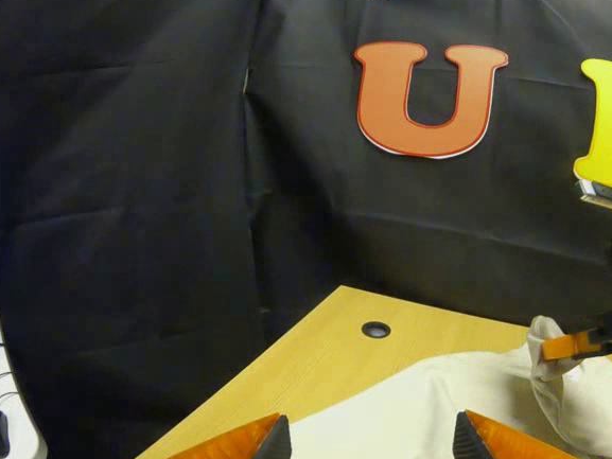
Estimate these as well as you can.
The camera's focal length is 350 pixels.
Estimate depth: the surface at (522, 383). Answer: roughly 0.369 meters
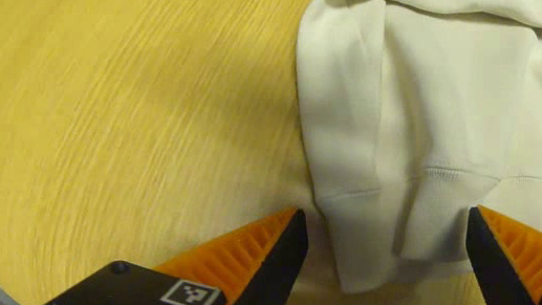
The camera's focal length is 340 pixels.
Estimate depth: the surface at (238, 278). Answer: roughly 0.105 meters
